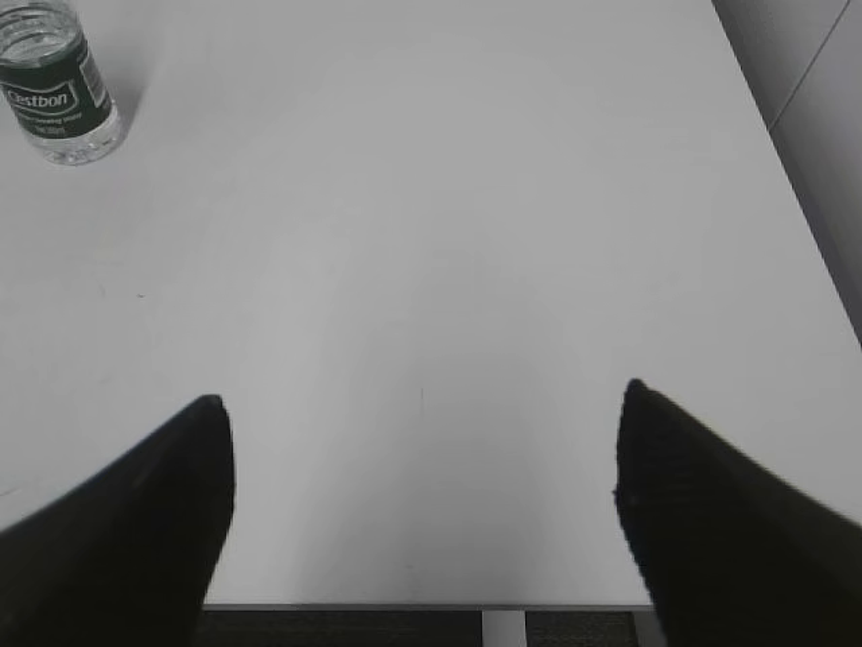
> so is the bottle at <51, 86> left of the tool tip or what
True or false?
True.
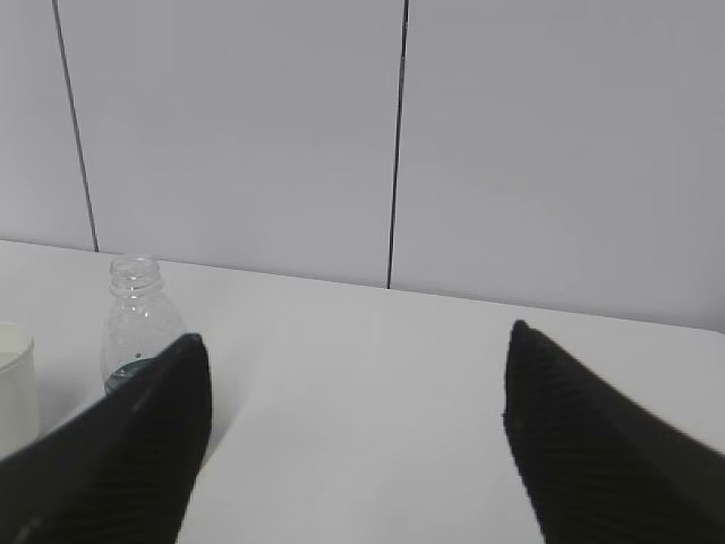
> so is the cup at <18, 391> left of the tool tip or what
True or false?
True.
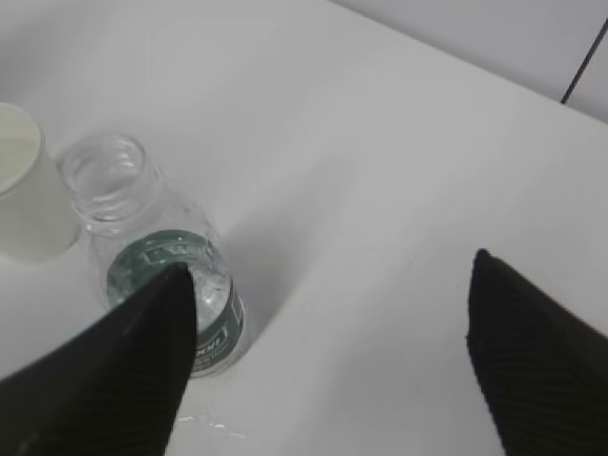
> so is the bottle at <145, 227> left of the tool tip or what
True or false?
True.
